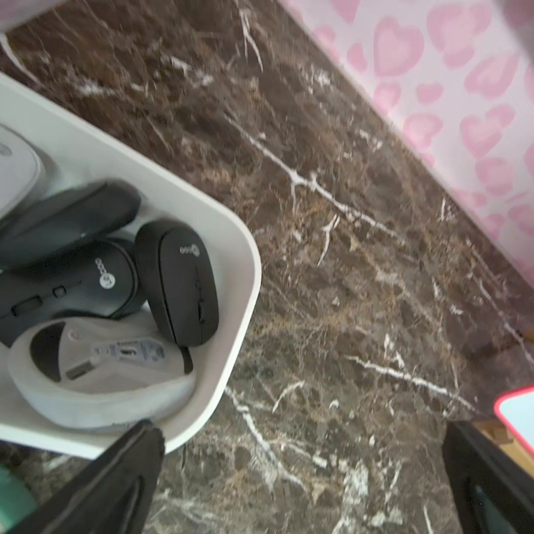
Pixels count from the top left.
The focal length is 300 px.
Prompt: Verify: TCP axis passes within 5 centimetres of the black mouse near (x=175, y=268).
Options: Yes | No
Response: No

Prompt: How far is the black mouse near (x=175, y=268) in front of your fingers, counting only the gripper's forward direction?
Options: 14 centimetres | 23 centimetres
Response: 14 centimetres

